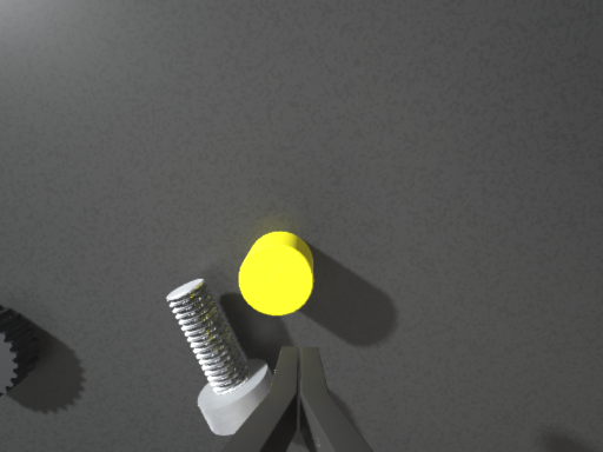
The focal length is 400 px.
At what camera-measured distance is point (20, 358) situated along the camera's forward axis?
20.6 centimetres

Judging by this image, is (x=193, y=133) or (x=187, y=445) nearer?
(x=193, y=133)

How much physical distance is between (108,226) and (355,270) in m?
0.13

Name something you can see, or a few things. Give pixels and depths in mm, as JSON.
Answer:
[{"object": "cylinder", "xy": [277, 274], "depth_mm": 177}, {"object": "bolt", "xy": [219, 360], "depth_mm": 189}]

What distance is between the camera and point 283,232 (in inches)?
7.92

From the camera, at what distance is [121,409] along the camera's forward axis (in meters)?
0.23

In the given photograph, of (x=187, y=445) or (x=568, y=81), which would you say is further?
(x=187, y=445)

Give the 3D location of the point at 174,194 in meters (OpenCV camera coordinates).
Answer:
(-0.064, -0.016, 0.201)

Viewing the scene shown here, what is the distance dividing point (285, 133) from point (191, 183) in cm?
5.4

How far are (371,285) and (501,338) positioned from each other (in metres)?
0.08

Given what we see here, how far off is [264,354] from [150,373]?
6.5 cm

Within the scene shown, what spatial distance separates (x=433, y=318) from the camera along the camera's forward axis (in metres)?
0.21

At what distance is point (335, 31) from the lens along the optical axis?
0.607 feet

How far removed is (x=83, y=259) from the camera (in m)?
0.21

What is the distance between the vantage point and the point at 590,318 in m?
0.21

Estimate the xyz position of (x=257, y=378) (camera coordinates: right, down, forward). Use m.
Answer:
(-0.021, 0.074, 0.192)

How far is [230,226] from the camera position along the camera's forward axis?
204 mm
